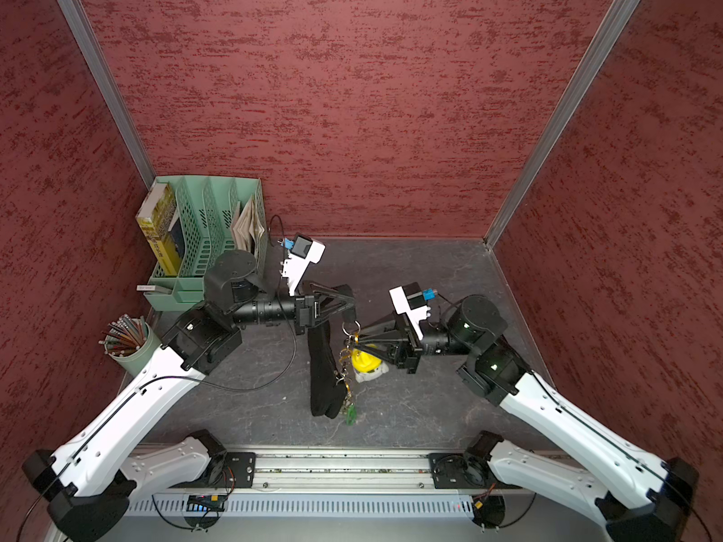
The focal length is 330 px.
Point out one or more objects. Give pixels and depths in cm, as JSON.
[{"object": "yellow book", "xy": [153, 218], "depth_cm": 92.2}]
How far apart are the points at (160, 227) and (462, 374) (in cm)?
87.1
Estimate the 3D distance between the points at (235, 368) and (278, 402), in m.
0.158
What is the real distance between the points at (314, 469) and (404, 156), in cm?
89.2
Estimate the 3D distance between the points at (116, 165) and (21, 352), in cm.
52.8
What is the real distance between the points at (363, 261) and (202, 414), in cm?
69.8
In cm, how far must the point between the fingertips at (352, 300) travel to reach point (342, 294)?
2.3
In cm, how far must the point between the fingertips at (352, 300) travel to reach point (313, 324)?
7.7
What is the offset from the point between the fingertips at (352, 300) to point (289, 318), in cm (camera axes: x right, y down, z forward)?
-10.0, 2.4, -3.7
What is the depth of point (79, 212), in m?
0.761
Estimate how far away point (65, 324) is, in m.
0.720
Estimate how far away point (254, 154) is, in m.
0.999
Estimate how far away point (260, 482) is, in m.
0.749
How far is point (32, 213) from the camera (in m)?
0.636
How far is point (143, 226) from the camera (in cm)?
92.3
